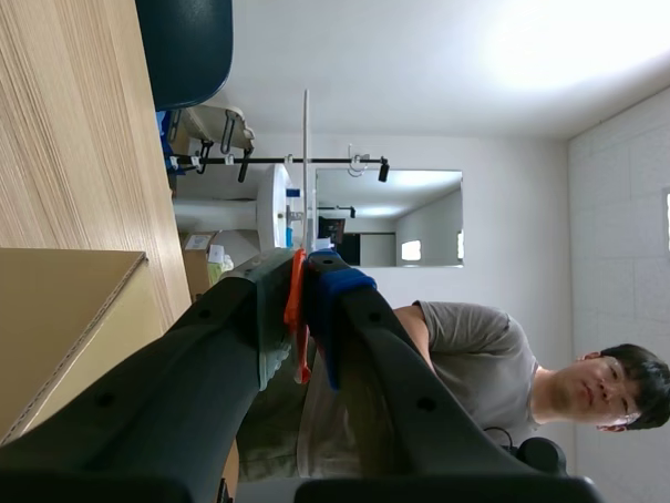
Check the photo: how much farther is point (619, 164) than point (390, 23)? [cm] Roughly 66 centimetres.
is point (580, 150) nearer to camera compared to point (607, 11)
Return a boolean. False
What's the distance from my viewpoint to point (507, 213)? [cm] Close to 251 centimetres.
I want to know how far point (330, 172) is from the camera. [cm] Its depth is about 253 centimetres.
